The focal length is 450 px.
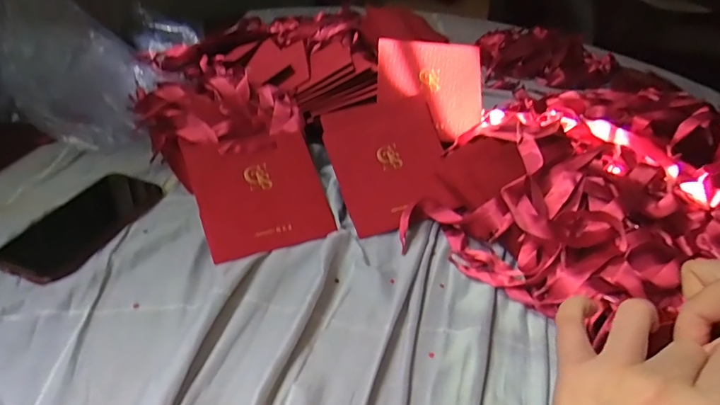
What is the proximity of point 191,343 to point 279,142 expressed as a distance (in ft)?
0.841

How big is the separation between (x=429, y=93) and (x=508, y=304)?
0.952 ft

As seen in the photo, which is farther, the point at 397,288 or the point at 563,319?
the point at 397,288

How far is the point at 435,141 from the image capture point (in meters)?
0.566

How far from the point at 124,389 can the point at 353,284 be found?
0.214 m

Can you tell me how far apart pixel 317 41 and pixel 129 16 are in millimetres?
393

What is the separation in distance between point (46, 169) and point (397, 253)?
44.2cm

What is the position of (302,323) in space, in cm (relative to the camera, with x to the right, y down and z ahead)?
(-5.1, 10.7, 39.7)

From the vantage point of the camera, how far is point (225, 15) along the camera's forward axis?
3.875 ft

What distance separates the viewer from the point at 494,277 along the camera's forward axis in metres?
0.467

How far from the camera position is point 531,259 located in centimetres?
45.5

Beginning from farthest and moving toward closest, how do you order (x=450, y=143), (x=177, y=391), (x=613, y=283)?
(x=450, y=143) → (x=613, y=283) → (x=177, y=391)

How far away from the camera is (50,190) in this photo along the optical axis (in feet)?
1.718

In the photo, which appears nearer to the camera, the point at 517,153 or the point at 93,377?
the point at 93,377

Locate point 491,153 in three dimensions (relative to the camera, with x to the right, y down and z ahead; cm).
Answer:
(15.4, -5.7, 52.5)

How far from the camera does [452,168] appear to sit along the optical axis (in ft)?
1.737

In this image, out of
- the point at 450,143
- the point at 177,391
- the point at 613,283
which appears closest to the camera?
the point at 177,391

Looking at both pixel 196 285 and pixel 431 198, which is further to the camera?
pixel 431 198

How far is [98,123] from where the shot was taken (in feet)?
1.903

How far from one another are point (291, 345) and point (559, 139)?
1.218 feet

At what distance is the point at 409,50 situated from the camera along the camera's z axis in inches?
23.86

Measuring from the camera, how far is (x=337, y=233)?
1.613 feet

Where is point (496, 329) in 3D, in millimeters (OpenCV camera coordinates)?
(131, 121, 430)
